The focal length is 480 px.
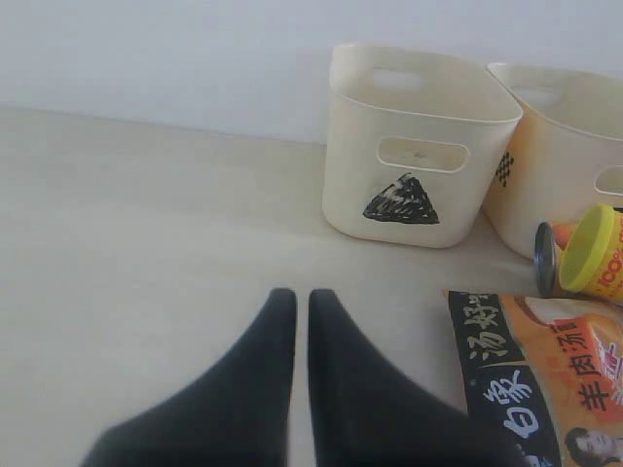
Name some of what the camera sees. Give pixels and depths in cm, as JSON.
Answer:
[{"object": "orange-black bag", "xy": [545, 370], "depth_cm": 27.6}]

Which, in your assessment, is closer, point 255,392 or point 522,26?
point 255,392

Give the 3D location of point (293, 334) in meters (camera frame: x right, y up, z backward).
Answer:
(-0.003, -0.024, -0.094)

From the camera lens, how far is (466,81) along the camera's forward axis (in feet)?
1.888

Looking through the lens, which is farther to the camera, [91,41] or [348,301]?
[91,41]

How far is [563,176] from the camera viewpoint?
43.6 centimetres

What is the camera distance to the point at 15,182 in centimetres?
49.7

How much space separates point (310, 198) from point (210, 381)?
1.534 feet

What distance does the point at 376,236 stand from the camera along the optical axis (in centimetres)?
47.3

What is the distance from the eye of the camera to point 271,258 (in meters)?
0.438

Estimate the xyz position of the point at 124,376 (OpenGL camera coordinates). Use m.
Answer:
(-0.121, -0.107, -0.315)

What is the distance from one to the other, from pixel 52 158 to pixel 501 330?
19.68 inches

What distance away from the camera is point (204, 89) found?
64.0 cm

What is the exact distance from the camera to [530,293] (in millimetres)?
438

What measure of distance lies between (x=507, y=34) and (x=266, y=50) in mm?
299

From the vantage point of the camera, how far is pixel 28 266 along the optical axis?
39.3cm

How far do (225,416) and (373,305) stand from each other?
348 mm

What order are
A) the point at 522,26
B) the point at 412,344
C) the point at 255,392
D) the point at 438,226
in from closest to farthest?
the point at 255,392 → the point at 412,344 → the point at 438,226 → the point at 522,26
